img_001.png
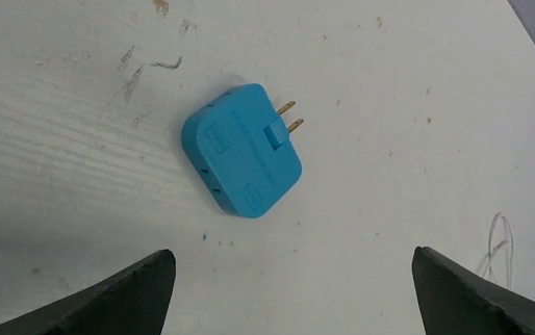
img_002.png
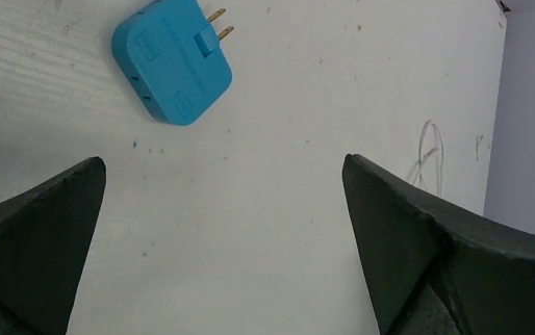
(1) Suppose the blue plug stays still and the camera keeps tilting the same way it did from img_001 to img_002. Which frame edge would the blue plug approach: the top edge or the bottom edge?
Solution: the top edge
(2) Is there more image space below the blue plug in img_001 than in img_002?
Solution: no
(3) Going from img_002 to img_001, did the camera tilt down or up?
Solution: up
